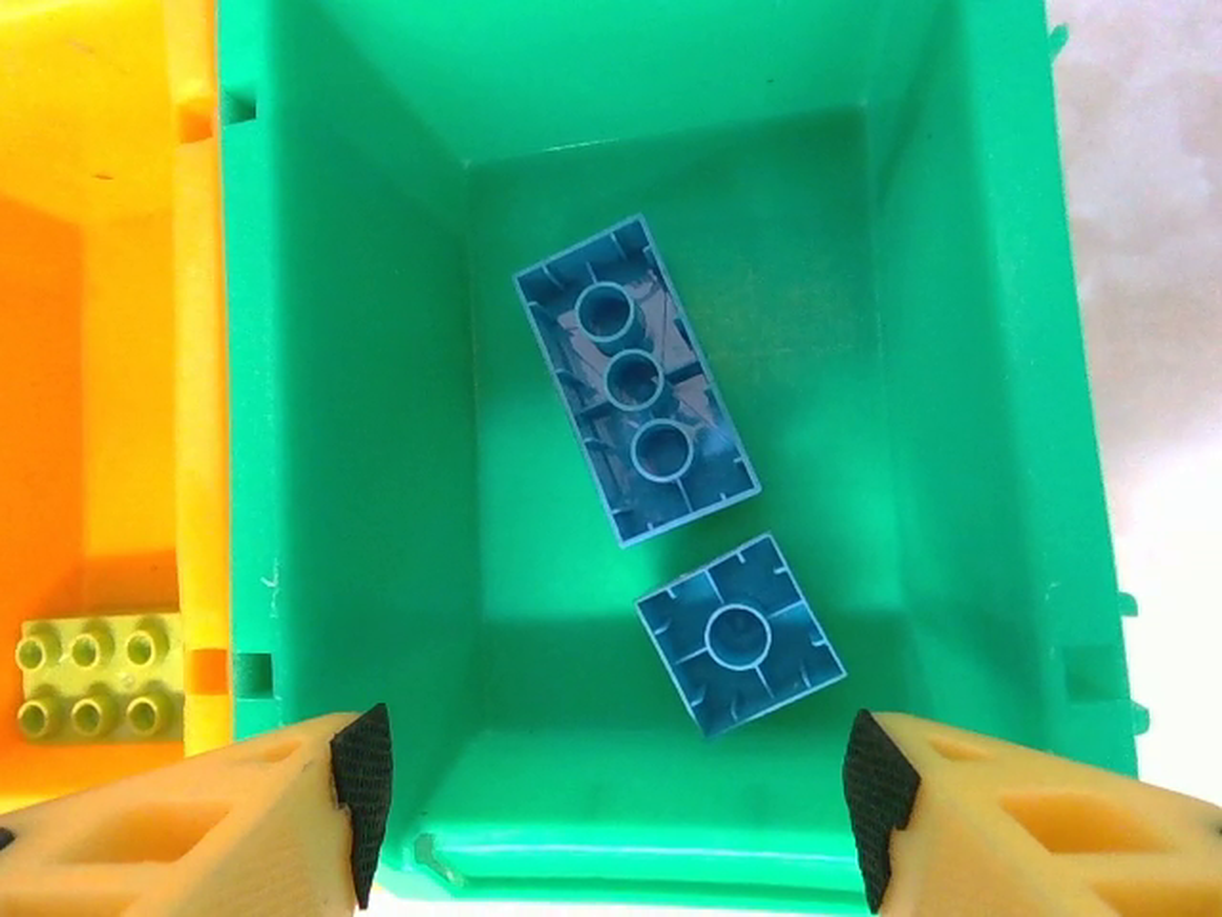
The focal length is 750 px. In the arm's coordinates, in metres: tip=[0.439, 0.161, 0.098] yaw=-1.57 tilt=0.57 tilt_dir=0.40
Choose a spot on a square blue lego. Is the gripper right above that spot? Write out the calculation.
Square blue lego: at (745, 648)
Going straight down, the gripper lands at: (687, 660)
Offset right in the image ≈ 0.012 m
Offset up in the image ≈ 0.003 m
Image right, in the arm's axes = (cos(yaw), sin(yaw)) = (cos(-1.57), sin(-1.57)) = (0.001, -1.000)
Image up, in the arm's axes = (-sin(yaw), cos(yaw)) = (1.000, 0.001)
Move = offset right * image right + offset up * image up = 0.012 * (0.001, -1.000) + 0.003 * (1.000, 0.001) = (0.003, -0.012) m
Target = tip + move = (0.439, 0.161) + (0.003, -0.012) = (0.442, 0.149) m
Length of the move = sqrt(0.003^2 + (-0.012)^2) = 0.012 m
Lined up (within 0.02 m)? 0.012 < 0.02, so yes
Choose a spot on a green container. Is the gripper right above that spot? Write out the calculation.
Green container: at (837, 167)
Going straight down, the gripper lands at: (687, 660)
Offset right in the image ≈ 0.033 m
Offset up in the image ≈ 0.110 m
Image right, in the arm's axes = (cos(yaw), sin(yaw)) = (cos(-1.57), sin(-1.57)) = (0.001, -1.000)
Image up, in the arm's axes = (-sin(yaw), cos(yaw)) = (1.000, 0.001)
Move = offset right * image right + offset up * image up = 0.033 * (0.001, -1.000) + 0.110 * (1.000, 0.001) = (0.110, -0.033) m
Target = tip + move = (0.439, 0.161) + (0.110, -0.033) = (0.549, 0.128) m
Length of the move = sqrt(0.110^2 + (-0.033)^2) = 0.115 m
Lined up (within 0.02 m)? 0.115 >= 0.02, so no
